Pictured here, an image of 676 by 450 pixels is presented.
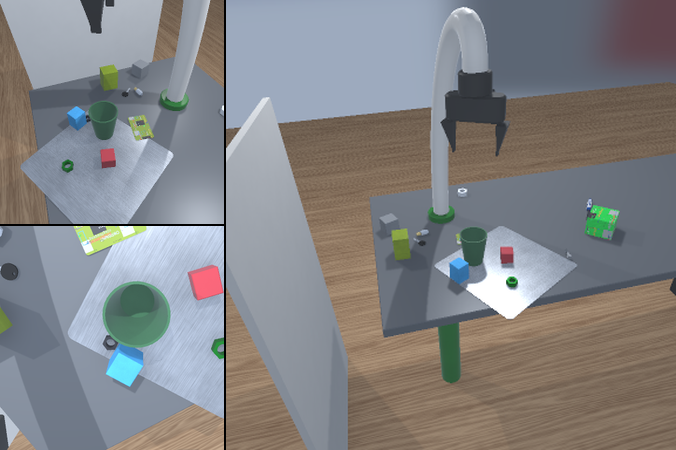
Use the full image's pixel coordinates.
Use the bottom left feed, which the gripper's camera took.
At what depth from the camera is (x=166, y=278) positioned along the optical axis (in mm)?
412

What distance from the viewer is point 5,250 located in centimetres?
42.3

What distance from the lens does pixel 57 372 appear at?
0.471 metres

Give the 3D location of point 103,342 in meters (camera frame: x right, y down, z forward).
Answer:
(-0.012, 0.007, 0.437)

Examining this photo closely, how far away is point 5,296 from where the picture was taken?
0.442m

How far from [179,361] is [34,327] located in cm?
21.4

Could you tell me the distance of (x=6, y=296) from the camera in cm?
44.2

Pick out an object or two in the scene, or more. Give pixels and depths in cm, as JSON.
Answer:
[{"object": "nut", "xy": [107, 346], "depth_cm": 44.1}, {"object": "block", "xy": [125, 364], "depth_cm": 39.9}, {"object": "key", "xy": [4, 269], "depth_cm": 42.8}, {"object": "cup", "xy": [136, 314], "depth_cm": 42.7}]

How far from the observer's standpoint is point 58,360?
0.465 meters

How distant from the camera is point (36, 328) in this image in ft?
1.484

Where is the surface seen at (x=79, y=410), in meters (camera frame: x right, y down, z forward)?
(-0.050, 0.113, 0.488)

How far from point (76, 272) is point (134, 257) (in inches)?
3.15

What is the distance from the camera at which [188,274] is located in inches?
15.70

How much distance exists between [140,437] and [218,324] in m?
1.190
